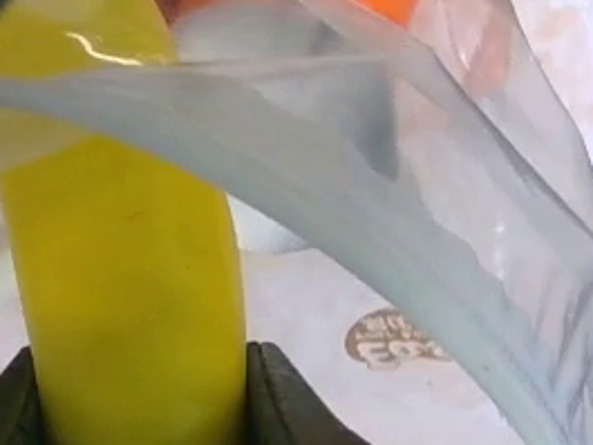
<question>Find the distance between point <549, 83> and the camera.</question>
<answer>32.6 cm</answer>
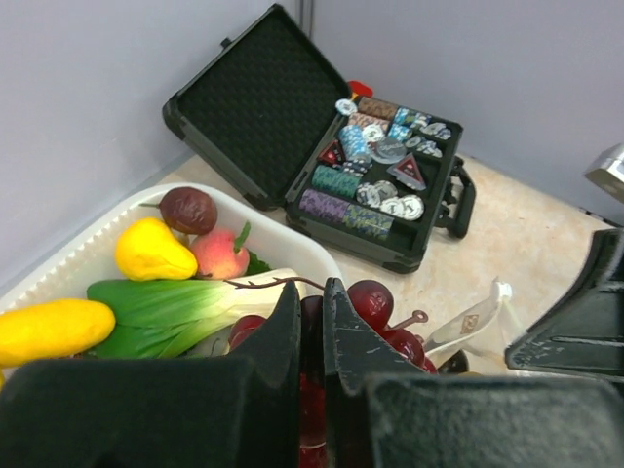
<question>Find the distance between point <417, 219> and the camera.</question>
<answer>63.5 cm</answer>
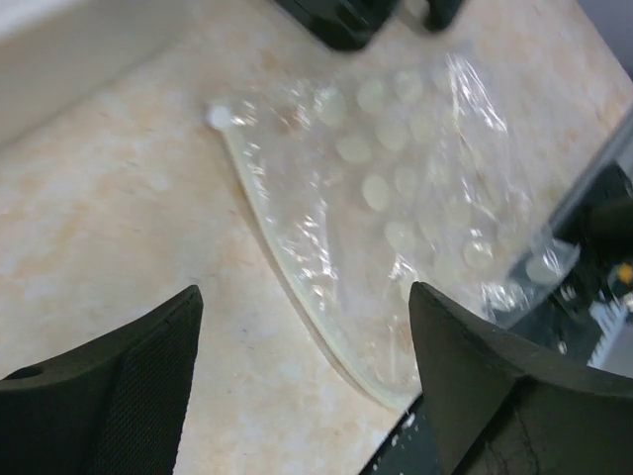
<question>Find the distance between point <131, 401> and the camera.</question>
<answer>8.5 cm</answer>
